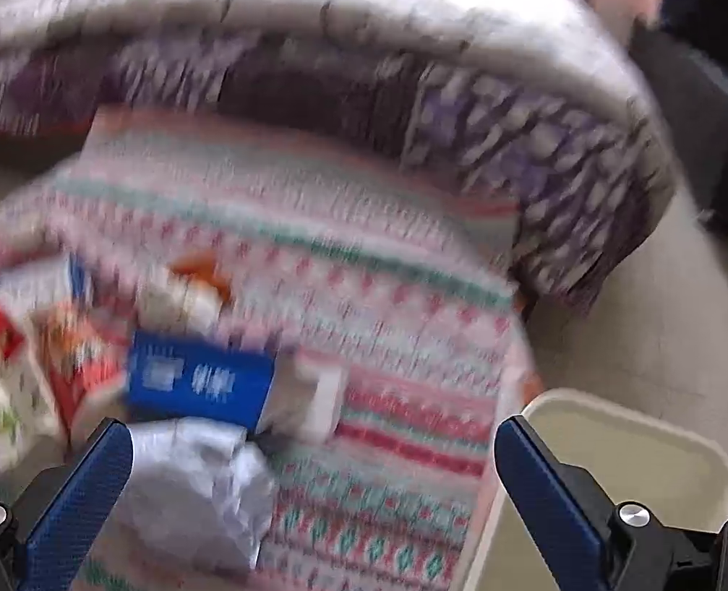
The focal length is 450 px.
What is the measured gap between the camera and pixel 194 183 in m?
0.46

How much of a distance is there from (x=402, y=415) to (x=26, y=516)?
254 millimetres

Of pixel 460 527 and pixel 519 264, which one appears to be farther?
pixel 519 264

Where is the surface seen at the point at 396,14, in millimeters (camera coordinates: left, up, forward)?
(-56, 394, 538)

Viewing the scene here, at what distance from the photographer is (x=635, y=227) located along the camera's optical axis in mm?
519

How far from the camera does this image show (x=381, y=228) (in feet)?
1.41

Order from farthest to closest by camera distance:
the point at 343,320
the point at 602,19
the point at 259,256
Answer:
1. the point at 602,19
2. the point at 259,256
3. the point at 343,320

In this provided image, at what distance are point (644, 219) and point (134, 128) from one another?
0.75 metres

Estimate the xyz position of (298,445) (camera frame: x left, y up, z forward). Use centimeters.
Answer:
(4.1, -9.7, 27.5)

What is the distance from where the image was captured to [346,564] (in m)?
0.22

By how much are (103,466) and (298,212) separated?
0.37m

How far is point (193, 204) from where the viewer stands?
1.405 feet

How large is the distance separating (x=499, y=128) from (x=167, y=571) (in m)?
0.52

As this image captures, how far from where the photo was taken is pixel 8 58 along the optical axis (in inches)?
30.94

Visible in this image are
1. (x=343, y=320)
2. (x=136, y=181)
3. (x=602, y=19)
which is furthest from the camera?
(x=602, y=19)

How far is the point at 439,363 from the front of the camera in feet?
1.07

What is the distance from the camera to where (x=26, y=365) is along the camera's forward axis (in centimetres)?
25.2

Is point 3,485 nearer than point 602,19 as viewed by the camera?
Yes

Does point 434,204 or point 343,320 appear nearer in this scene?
point 343,320

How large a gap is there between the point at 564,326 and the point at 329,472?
584mm

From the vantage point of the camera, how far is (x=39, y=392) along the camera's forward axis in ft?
0.79

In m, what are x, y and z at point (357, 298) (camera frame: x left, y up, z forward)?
(0.005, -0.003, 0.362)

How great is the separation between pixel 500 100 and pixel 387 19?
0.20 m
